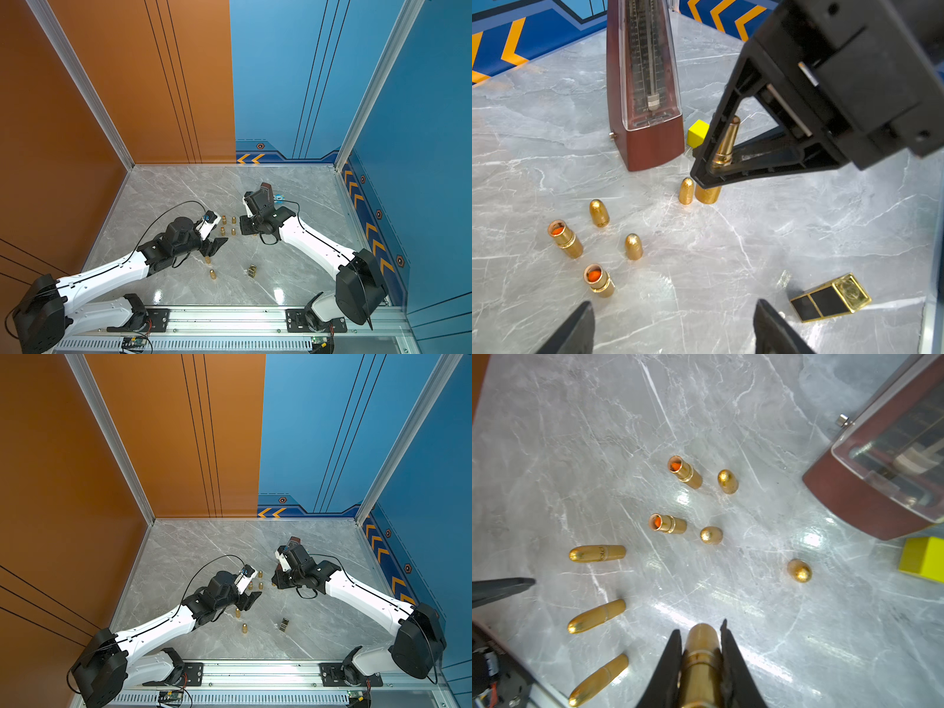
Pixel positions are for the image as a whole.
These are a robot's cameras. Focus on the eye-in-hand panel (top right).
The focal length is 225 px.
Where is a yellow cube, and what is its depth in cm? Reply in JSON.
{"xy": [697, 133], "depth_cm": 33.2}
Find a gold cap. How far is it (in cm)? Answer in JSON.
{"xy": [598, 213], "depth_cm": 25.7}
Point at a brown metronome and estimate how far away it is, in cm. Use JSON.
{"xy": [644, 93], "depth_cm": 26.2}
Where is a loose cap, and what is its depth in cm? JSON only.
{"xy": [686, 191], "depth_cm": 28.2}
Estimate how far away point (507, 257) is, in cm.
25.0
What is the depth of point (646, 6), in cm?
20.5
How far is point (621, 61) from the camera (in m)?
0.233
